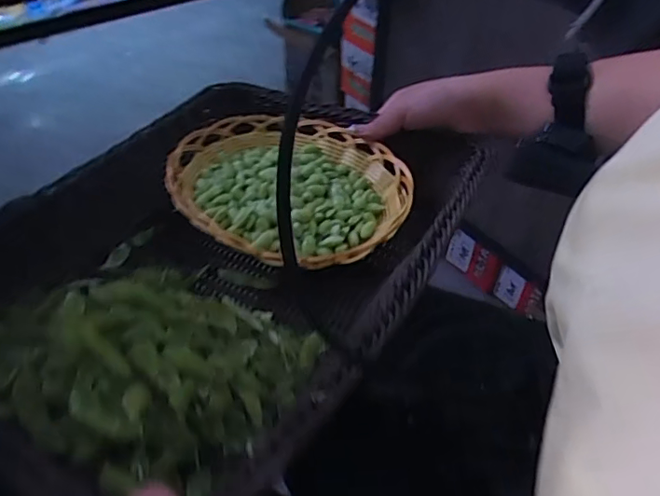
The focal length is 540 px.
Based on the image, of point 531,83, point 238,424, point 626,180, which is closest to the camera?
point 626,180

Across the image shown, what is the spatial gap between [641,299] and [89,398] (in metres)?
0.251

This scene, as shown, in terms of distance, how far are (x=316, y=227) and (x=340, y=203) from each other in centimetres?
3.1

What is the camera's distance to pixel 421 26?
1.144 metres

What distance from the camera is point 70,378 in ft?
0.918

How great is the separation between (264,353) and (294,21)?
4.653ft

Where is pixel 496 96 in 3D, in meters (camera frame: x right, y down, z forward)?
(0.135, -0.123, 0.438)

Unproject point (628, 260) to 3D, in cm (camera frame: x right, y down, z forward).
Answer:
(10.4, 0.4, 18.7)

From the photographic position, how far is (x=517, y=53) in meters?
1.242

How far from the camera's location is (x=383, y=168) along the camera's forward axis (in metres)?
0.471

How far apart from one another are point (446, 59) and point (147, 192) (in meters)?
0.964

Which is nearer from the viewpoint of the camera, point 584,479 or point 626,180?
point 584,479

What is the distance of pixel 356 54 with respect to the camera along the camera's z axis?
4.797 ft

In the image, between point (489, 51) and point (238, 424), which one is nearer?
point (238, 424)

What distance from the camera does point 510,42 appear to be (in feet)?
4.075

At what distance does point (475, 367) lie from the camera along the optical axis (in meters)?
0.439

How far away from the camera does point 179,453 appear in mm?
272

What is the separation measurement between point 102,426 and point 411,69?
1.151 meters

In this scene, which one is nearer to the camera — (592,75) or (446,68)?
(592,75)

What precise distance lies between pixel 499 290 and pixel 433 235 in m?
1.007

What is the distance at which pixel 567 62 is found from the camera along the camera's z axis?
40.0 cm

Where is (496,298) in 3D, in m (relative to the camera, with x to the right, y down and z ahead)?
(0.405, 0.124, 1.314)

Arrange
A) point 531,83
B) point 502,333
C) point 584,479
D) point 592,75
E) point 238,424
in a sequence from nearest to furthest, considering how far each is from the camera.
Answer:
point 584,479 < point 238,424 < point 592,75 < point 531,83 < point 502,333
